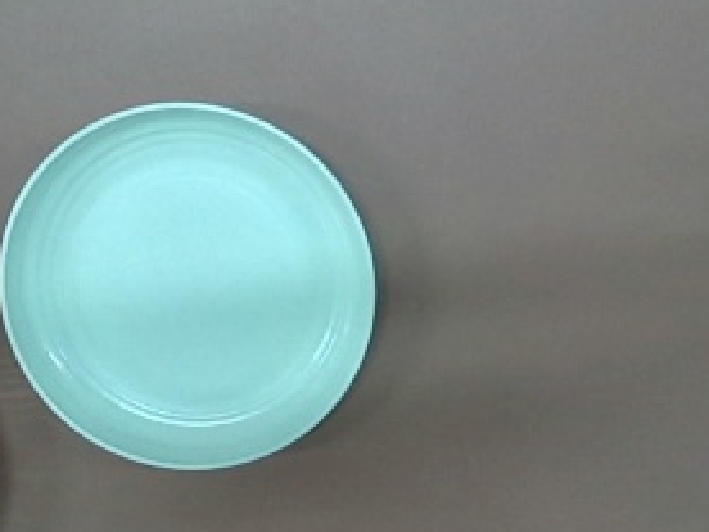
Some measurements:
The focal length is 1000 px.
Wider than 400 millimetres? I mean the round mint-green plate seen at (183, 258). Reply YES or NO.
=> NO
What's the depth to the round mint-green plate seen at (183, 258)? Reply in plain English.
=> From the lens, the round mint-green plate seen at (183, 258) is about 542 millimetres away.
